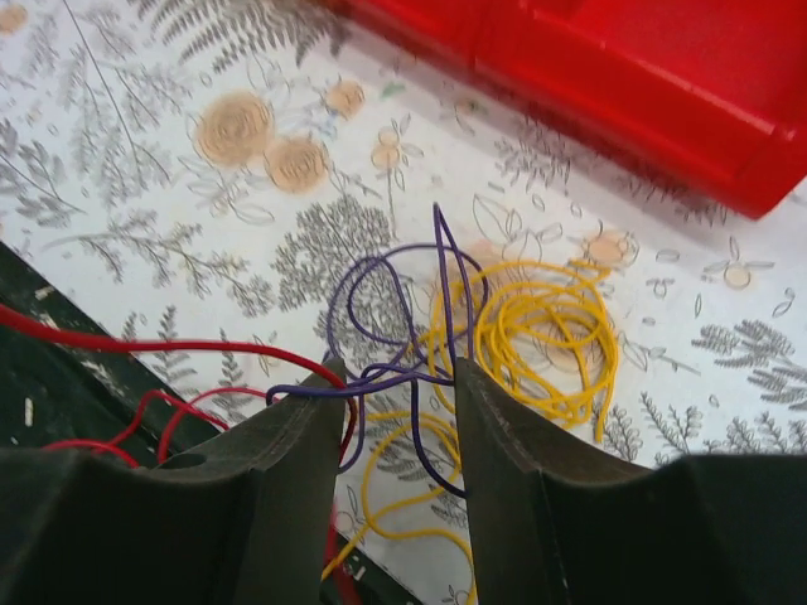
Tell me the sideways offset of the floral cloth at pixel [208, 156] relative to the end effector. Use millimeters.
It's 95 mm to the left.

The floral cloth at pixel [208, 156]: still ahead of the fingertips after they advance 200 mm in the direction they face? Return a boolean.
False

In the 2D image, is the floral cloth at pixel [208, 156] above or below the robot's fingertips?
In the 2D image, the floral cloth at pixel [208, 156] is above the robot's fingertips.

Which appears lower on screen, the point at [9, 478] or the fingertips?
The point at [9, 478] is lower in the picture.

